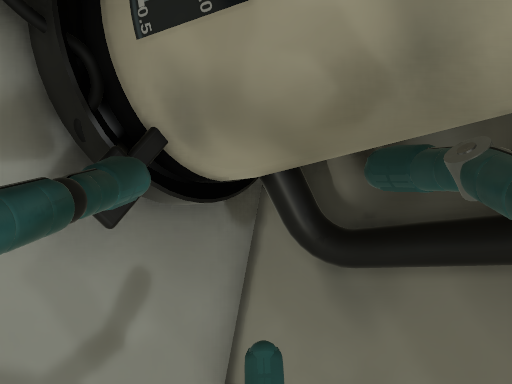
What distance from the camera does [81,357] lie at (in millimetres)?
227

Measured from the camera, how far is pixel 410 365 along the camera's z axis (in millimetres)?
252

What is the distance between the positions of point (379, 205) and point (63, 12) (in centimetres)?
20.3

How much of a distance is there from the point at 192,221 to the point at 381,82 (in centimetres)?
15.7

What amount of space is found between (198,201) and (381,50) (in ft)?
0.450

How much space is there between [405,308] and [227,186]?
123 millimetres

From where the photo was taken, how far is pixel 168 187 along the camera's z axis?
0.821 feet

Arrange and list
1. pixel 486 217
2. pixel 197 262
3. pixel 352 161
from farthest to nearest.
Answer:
1. pixel 352 161
2. pixel 197 262
3. pixel 486 217

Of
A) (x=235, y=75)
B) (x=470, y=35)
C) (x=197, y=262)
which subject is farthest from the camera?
(x=197, y=262)

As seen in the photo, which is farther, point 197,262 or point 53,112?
point 197,262

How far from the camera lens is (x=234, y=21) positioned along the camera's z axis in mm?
180

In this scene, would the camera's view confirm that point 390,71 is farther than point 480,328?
No

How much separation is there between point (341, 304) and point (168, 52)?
0.579 ft

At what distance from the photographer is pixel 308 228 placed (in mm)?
268

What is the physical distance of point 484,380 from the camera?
230 millimetres

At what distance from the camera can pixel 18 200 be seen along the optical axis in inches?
4.21

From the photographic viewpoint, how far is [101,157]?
8.26 inches

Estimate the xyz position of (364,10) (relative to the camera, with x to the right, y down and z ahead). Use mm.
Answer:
(36, -60, 159)

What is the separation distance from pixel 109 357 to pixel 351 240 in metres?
0.137

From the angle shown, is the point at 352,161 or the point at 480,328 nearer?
the point at 480,328

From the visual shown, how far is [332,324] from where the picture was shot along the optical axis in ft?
0.940

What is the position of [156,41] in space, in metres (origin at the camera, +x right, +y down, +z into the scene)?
(-0.041, -0.062, 0.198)

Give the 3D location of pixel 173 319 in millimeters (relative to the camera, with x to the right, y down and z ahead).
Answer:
(-47, 73, 275)
